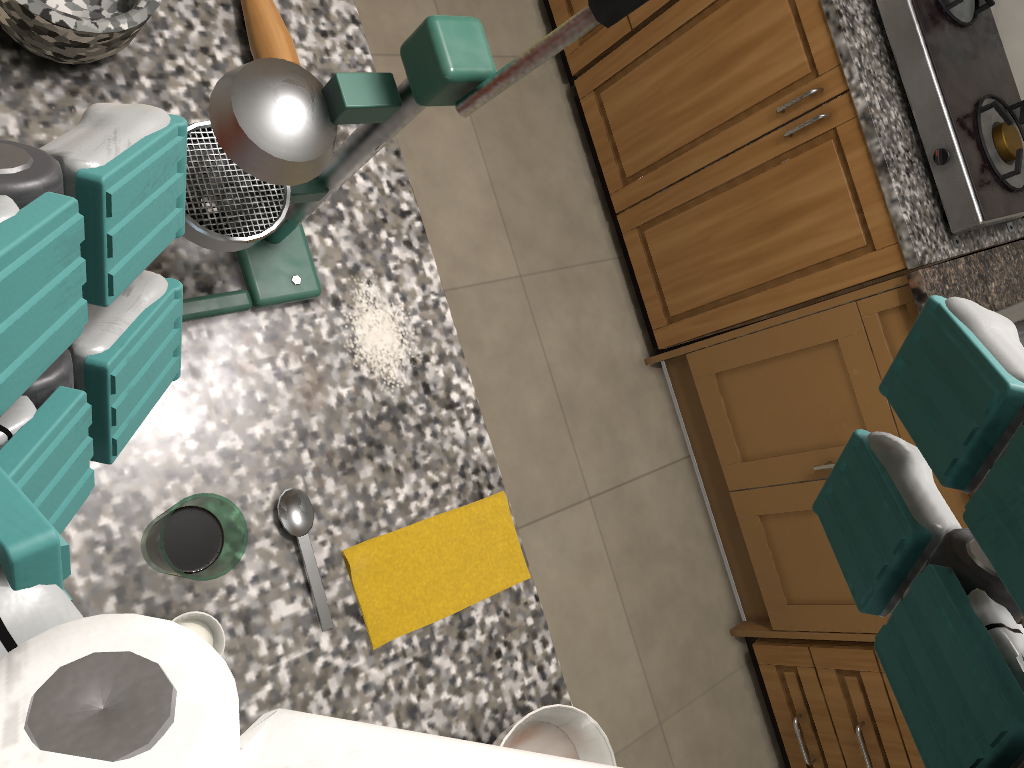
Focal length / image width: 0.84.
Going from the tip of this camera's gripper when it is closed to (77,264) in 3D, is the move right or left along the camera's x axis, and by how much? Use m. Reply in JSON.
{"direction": "left", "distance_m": 0.057}

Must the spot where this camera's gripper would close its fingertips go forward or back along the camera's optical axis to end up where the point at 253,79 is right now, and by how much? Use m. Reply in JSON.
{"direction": "forward", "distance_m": 0.458}

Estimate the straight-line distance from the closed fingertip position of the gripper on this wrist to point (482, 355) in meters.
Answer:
1.963

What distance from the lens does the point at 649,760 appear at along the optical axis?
84.74 inches

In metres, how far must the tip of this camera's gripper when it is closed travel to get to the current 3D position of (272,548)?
0.783

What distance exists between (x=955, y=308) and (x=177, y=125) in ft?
0.403

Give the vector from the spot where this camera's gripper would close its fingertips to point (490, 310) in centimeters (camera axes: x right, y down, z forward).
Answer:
(-5.8, -17.5, 200.3)

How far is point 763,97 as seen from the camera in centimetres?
194.6

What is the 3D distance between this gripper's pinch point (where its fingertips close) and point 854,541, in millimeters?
65

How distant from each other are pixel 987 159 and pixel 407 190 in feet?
4.504

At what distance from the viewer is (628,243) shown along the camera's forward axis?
2.351 metres

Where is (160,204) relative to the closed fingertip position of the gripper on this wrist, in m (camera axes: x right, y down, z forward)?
(-0.056, -0.018, -0.023)

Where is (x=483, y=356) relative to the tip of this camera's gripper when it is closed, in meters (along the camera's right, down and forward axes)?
(-0.074, -0.059, 1.962)

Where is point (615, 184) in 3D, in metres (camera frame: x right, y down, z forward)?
(0.281, -0.541, 2.340)

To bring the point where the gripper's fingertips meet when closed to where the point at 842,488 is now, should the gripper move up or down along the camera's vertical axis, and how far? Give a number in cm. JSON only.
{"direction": "down", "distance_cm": 2.7}

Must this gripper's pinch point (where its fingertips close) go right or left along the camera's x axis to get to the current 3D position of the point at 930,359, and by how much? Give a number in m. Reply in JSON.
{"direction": "right", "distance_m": 0.062}

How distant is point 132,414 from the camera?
13.5 centimetres

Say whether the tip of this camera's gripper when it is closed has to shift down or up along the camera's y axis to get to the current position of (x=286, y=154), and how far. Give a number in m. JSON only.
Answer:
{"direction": "up", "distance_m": 0.155}

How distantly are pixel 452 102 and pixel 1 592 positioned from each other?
0.622m

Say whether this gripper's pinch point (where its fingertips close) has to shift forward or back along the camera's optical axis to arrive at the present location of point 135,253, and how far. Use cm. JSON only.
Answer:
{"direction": "back", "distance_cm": 2.8}
